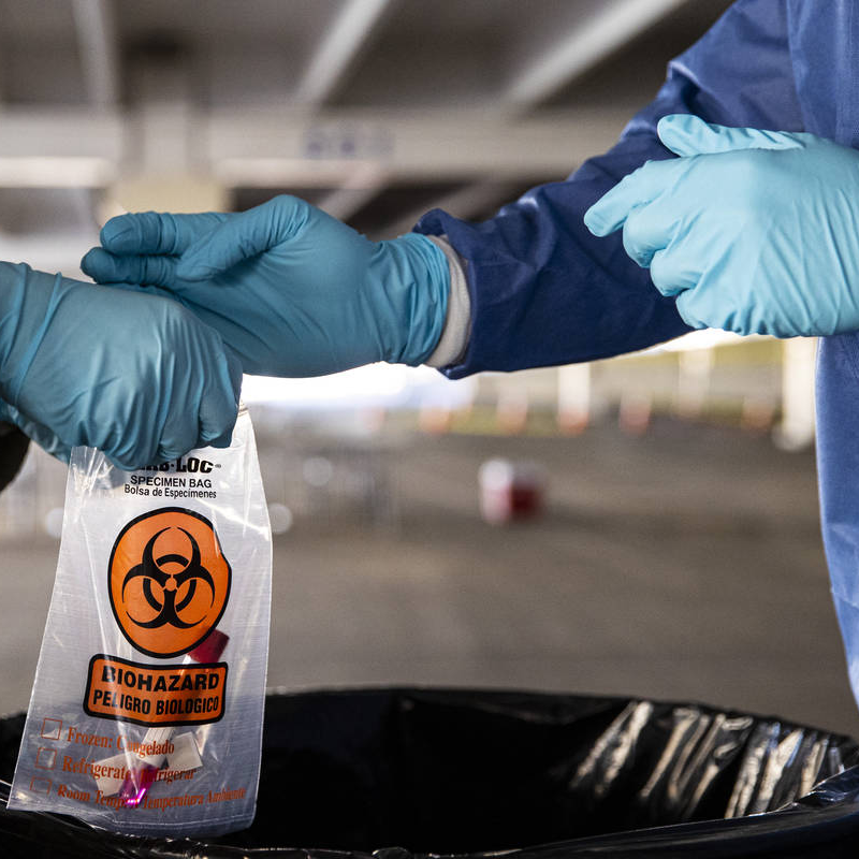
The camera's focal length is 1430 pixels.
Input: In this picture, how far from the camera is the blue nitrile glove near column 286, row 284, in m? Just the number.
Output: 0.82
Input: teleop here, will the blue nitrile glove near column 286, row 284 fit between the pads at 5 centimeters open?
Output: No
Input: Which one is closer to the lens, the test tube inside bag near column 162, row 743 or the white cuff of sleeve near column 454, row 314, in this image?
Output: test tube inside bag
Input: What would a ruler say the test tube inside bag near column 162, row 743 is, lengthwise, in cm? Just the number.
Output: 9
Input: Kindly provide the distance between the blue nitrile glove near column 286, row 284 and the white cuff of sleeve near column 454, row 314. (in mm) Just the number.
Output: 109
